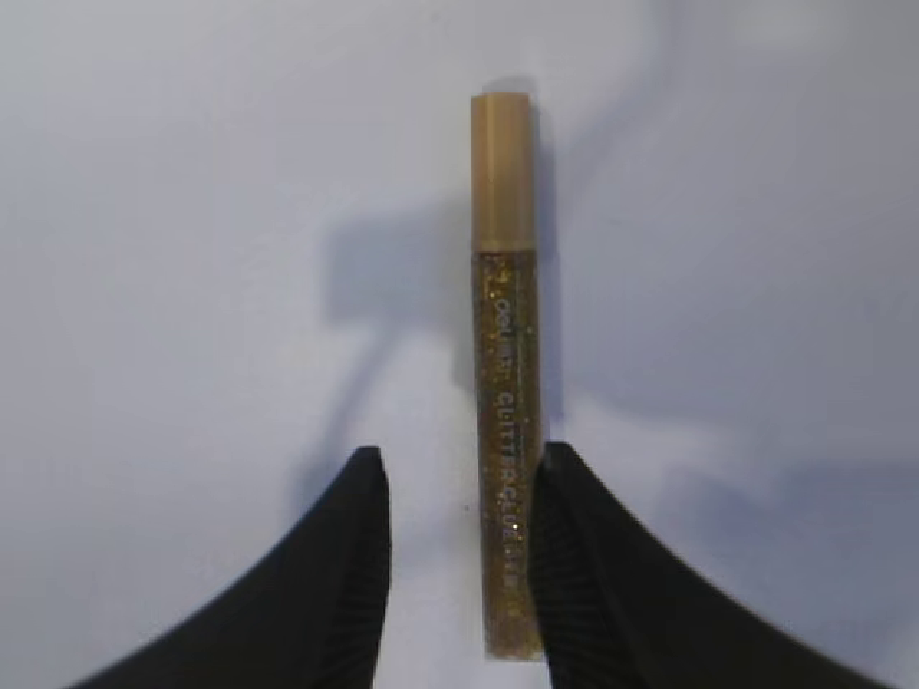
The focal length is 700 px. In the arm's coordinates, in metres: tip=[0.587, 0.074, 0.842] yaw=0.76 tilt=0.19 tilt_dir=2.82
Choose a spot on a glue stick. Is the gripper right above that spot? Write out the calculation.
Glue stick: at (501, 415)
Spot straight below the gripper: (467, 386)
Error right in the image ≈ 0.007 m
Error up in the image ≈ -0.005 m
Image right, in the arm's axes = (cos(yaw), sin(yaw)) = (cos(0.76), sin(0.76)) = (0.725, 0.689)
Image up, in the arm's axes = (-sin(yaw), cos(yaw)) = (-0.689, 0.725)
Move = error right × image right + error up × image up = 0.007 × (0.725, 0.689) + (-0.005) × (-0.689, 0.725) = (0.009, 0.001) m
Goal = tip + move = (0.587, 0.074) + (0.009, 0.001) = (0.596, 0.075) m
Distance to move = √(0.009² + 0.001²) = 0.009 m
Lined up (within 0.02 m)? 0.009 < 0.02, so yes
